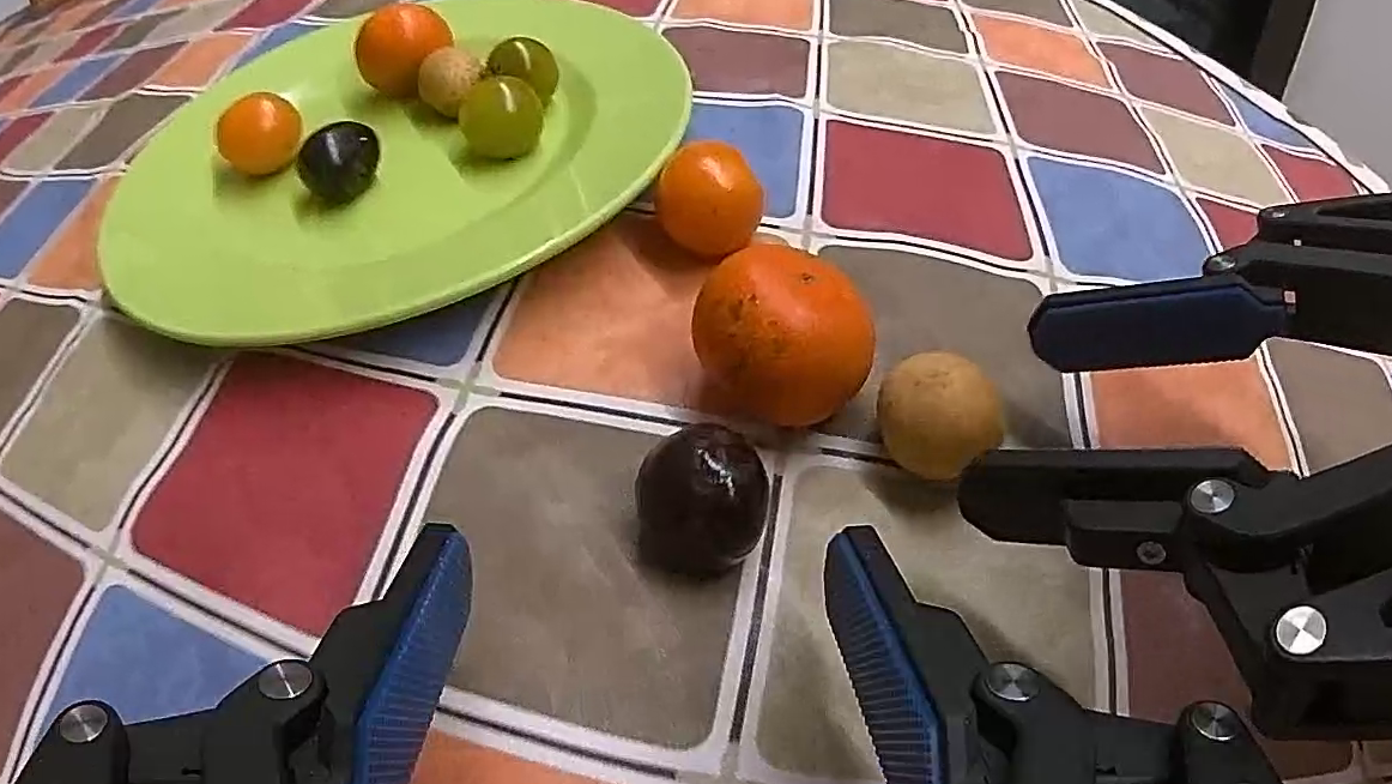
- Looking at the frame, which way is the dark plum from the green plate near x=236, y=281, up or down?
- down
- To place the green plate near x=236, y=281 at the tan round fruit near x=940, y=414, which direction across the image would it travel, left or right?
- right
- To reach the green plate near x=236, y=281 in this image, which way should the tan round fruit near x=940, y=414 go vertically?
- up
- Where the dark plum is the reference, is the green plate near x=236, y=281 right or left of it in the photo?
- left
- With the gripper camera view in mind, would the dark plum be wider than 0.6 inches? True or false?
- true
